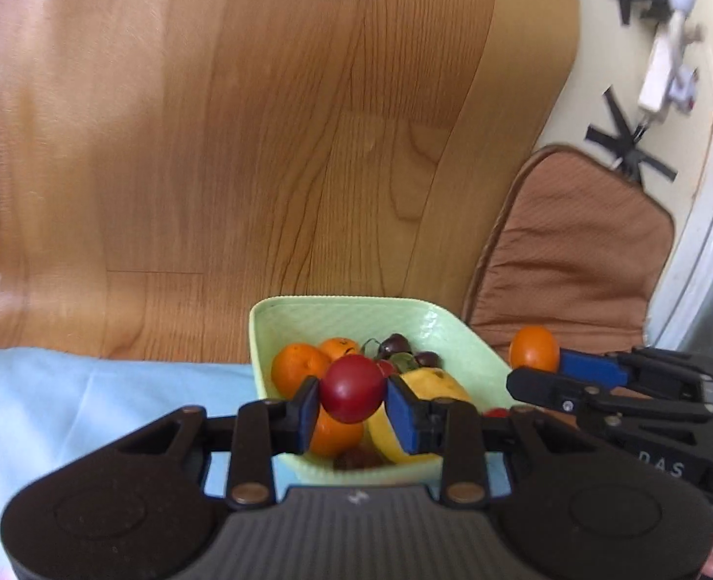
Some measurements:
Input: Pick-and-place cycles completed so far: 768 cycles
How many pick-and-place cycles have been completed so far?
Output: So far, 768 cycles have been completed.
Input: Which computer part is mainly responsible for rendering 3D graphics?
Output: The graphics processing unit (GPU)
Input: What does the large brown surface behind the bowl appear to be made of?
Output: It appears to be made of wood or a wood-look material.
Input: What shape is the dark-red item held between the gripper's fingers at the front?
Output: Round, like a ball
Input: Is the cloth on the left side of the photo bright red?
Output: No, the cloth is light blue.
Input: Range to the round dark-red fruit at [352, 389]? I need it in cm. No need to be exact.
Output: 14 centimetres.
Input: Does the camera see point [502, 273] at a greater distance than the pale-green ribbed plastic bowl at [466, 350]?
Output: Yep.
Input: I need the depth offset of point [454, 233] relative to point [75, 151], please. I need it in cm. No need to be exact.
Output: 12 centimetres.
